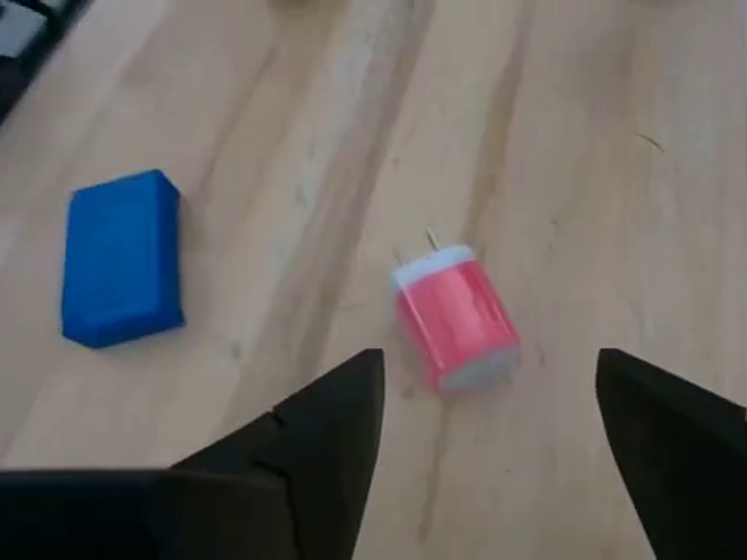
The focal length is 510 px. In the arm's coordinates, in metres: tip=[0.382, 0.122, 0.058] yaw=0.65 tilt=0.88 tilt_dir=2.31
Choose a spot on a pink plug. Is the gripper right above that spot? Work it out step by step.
Pink plug: pixel (456, 318)
Spot straight below the gripper: (494, 427)
Gap right in the picture ≈ -0.009 m
Gap up in the picture ≈ 0.022 m
Picture right, in the arm's axes = (cos(yaw), sin(yaw)) = (cos(0.65), sin(0.65)) = (0.796, 0.605)
Picture up, in the arm's axes = (-sin(yaw), cos(yaw)) = (-0.605, 0.796)
Move = gap right × picture right + gap up × picture up = -0.009 × (0.796, 0.605) + 0.022 × (-0.605, 0.796) = (-0.020, 0.012) m
Target = tip + move = (0.382, 0.122) + (-0.020, 0.012) = (0.362, 0.134) m
Length of the move = √((-0.020)² + 0.012²) = 0.023 m
Lined up (within 0.02 m)? 0.023 ≥ 0.02, so no
